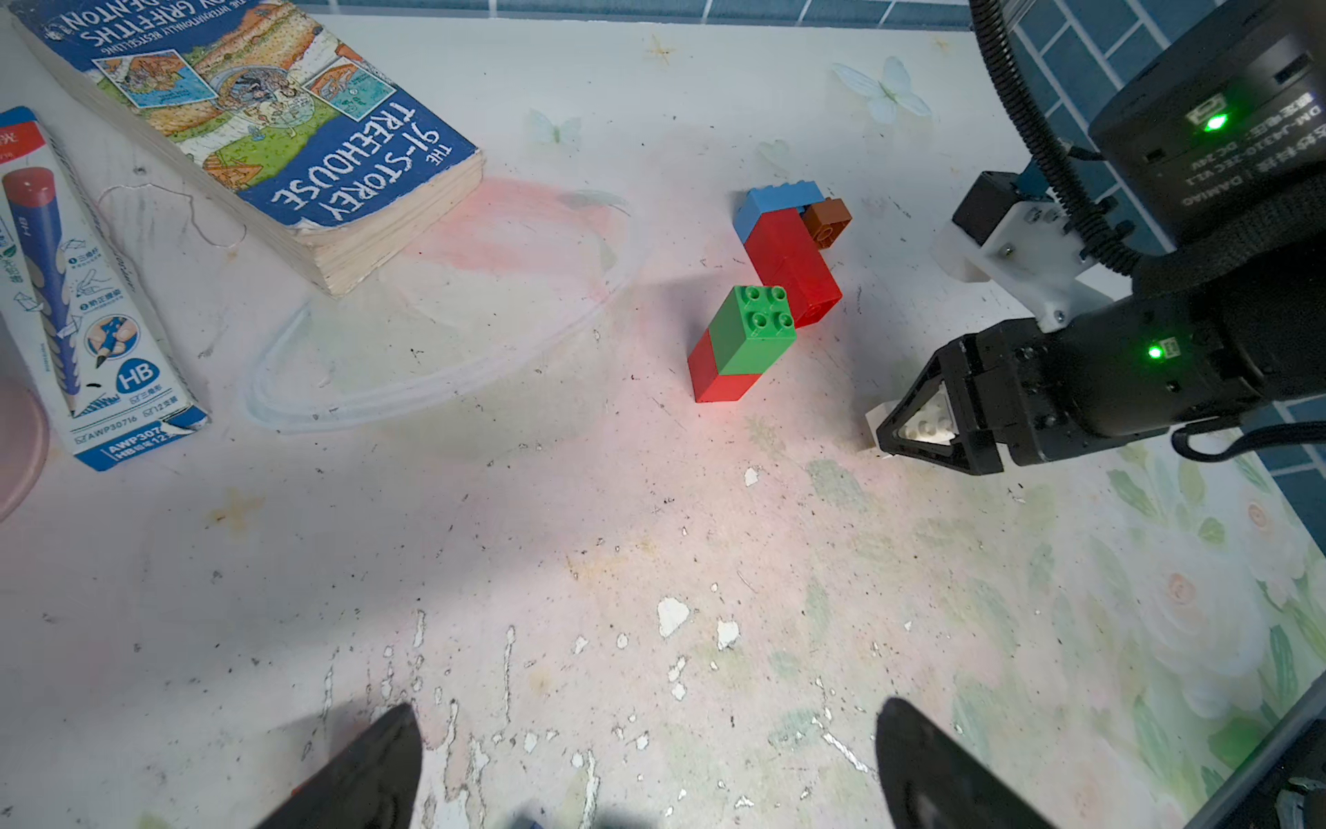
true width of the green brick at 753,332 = 4.8 cm
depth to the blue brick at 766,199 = 35.0 cm
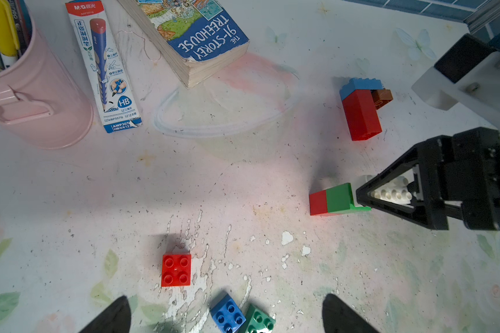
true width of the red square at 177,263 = 3.1 cm
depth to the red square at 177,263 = 22.1 cm
